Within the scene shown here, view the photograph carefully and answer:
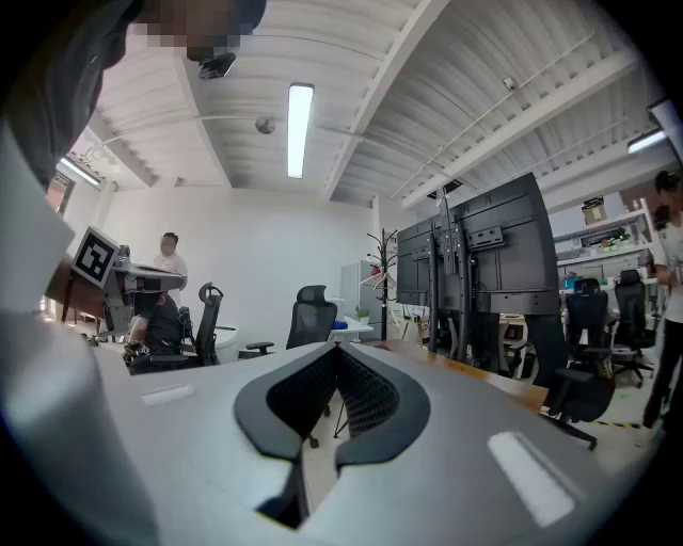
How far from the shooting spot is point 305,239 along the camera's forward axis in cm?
253.1

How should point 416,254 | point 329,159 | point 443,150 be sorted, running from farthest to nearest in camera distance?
point 329,159 > point 443,150 > point 416,254

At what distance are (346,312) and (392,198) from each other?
7.619 ft

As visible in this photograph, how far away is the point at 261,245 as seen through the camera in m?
2.31

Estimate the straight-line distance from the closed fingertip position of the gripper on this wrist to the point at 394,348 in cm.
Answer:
105.1

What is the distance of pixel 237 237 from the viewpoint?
2212mm

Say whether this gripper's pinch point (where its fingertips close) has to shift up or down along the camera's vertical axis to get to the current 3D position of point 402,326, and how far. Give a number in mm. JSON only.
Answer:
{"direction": "down", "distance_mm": 825}

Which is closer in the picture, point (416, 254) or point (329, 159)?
point (416, 254)

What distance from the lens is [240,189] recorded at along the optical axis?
7.614ft

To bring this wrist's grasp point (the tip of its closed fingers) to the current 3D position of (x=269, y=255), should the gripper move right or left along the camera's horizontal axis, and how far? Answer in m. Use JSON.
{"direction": "left", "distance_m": 1.119}

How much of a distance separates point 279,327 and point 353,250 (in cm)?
172.4

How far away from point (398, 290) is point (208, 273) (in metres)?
2.58

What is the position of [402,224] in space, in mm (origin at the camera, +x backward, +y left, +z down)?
(-2926, -1134, -890)

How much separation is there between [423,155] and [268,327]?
128.23 inches

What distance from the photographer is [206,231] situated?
6.753 ft

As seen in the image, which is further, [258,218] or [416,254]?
[258,218]

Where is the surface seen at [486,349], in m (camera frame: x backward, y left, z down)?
(-0.750, -0.884, 0.487)

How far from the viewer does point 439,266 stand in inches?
37.90

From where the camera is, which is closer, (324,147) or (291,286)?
(324,147)

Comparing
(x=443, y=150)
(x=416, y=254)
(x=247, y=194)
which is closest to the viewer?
(x=416, y=254)

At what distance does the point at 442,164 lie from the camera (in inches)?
74.01

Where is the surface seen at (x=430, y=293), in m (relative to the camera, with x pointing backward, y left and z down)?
(-0.912, -0.531, 0.140)

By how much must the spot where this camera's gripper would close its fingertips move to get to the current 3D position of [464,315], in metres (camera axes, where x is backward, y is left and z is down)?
(-0.573, -0.610, 0.167)

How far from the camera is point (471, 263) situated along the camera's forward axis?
0.73 m

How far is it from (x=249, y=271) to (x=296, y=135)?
186.6 centimetres

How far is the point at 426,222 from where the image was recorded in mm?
1158

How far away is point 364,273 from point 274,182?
2174 millimetres
